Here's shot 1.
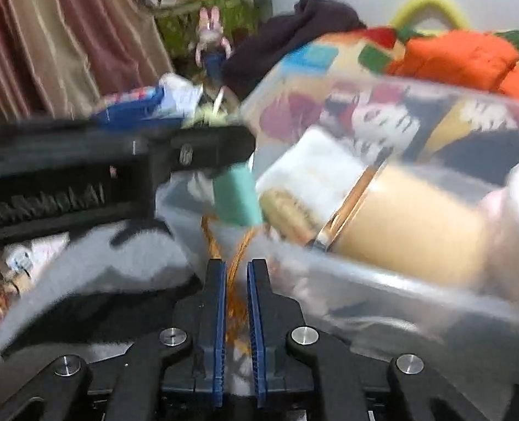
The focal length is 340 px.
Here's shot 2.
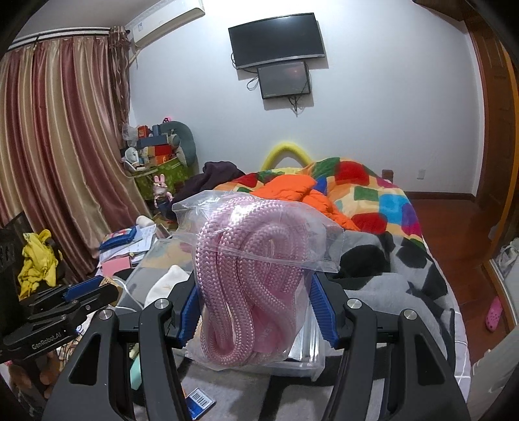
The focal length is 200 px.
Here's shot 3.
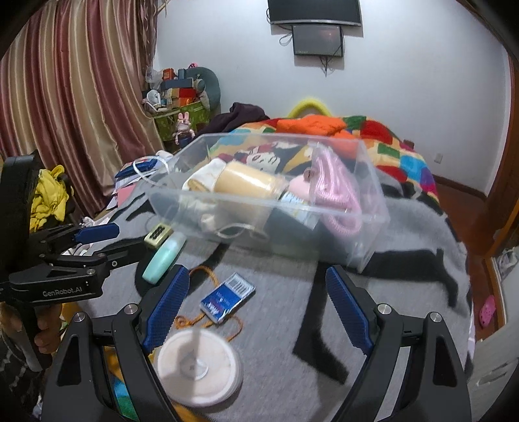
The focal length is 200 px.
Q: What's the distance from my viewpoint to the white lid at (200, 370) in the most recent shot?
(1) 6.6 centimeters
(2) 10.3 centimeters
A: 2
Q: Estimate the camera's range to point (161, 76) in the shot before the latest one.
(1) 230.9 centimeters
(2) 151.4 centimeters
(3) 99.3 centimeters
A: 2
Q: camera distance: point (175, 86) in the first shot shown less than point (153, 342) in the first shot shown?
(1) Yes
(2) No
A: 2
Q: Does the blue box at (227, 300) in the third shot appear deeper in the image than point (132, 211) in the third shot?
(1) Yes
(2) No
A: 2
